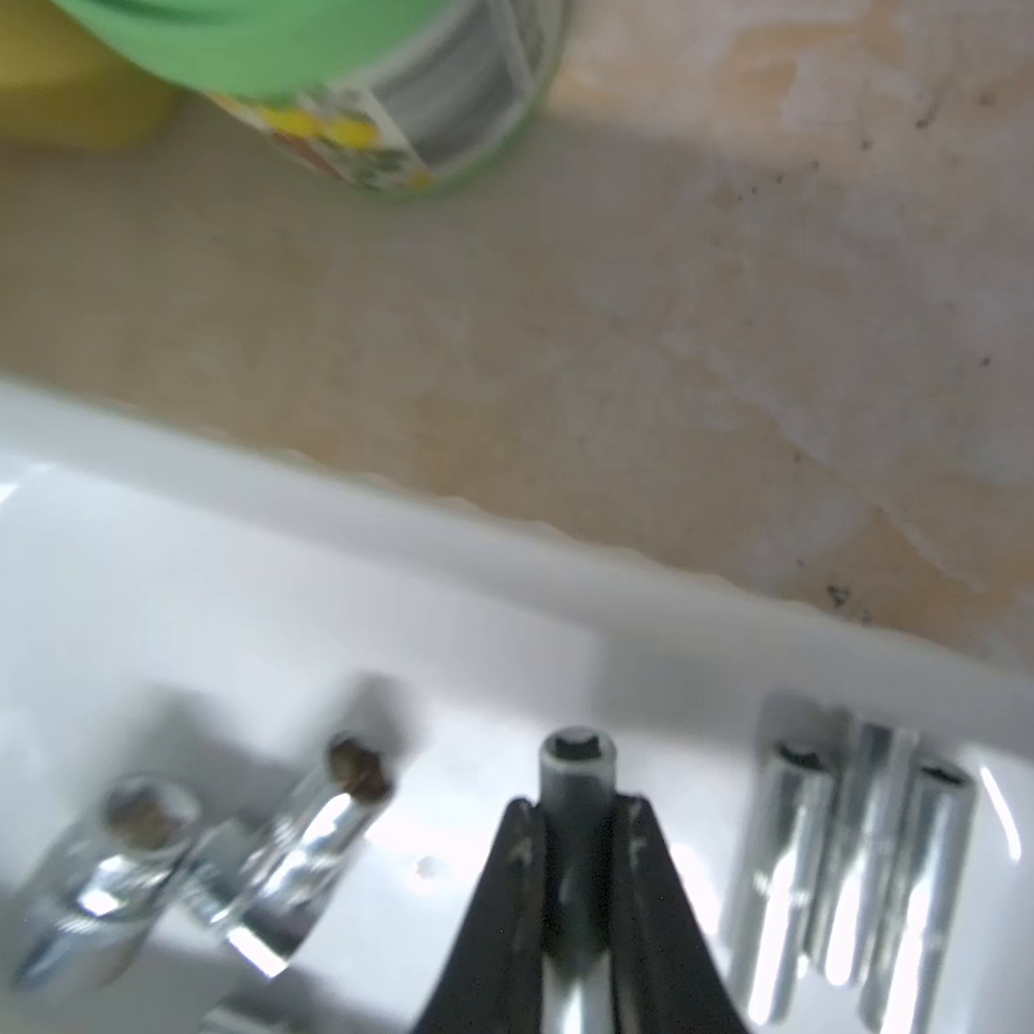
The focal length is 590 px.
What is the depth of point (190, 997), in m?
0.13
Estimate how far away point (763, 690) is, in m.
0.11
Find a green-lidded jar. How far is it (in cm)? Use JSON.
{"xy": [390, 79], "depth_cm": 7.4}
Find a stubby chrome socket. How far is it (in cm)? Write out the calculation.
Pixel: (91, 899)
Endpoints: (46, 854), (154, 922)
Apparent size = √((154 - 46)² + (922 - 854)²) = 128 px
True size ≈ 2.5 cm
Distance from the camera = focal length · true size / apparent size = 590 · 2.5 / 128 = 11.5 cm
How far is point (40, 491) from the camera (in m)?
0.12
